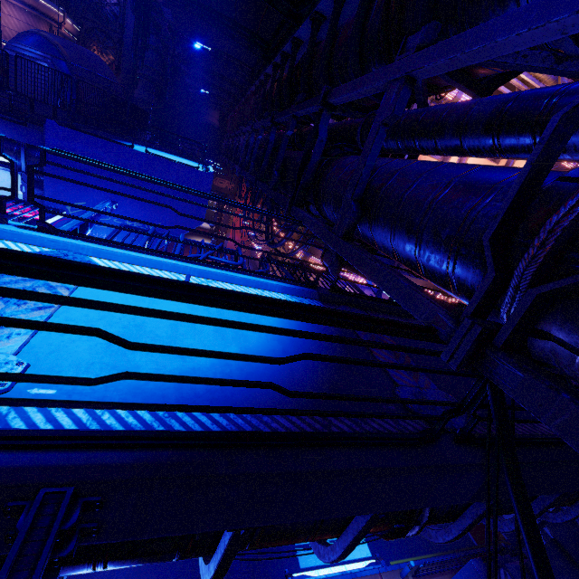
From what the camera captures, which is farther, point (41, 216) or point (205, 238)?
point (205, 238)

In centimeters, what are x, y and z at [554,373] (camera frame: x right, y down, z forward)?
(213, 67, 233)

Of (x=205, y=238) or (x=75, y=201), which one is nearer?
(x=75, y=201)

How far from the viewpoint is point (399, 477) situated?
2.62 m

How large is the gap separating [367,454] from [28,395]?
281cm

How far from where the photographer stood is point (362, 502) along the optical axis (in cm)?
266

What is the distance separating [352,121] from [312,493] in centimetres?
712

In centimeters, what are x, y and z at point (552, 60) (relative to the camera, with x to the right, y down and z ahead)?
(252, -220, 278)

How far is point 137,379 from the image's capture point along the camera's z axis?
1789 mm

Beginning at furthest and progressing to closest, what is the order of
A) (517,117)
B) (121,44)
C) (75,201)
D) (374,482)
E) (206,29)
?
1. (121,44)
2. (75,201)
3. (206,29)
4. (517,117)
5. (374,482)

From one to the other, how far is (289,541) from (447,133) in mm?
5462

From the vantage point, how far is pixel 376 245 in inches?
163

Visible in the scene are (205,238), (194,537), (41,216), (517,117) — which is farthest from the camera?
(205,238)

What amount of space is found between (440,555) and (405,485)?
18.3 m

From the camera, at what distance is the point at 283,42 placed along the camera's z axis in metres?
10.0

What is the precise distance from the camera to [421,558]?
1452 centimetres

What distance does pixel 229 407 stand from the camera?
2100mm

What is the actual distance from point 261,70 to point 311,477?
16.9 m

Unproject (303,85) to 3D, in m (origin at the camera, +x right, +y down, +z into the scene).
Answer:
(0.38, -5.49, 7.79)

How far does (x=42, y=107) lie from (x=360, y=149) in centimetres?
1919

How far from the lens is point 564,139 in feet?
5.99

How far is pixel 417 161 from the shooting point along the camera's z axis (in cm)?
371

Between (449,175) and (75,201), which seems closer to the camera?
(449,175)
